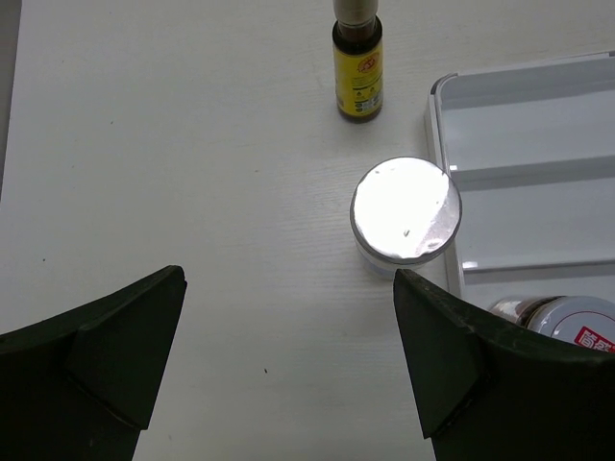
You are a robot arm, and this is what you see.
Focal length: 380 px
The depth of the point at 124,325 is 10.2 cm.
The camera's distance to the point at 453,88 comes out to 32.3 cm.
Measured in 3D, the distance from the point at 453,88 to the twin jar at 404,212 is 18.7 cm.
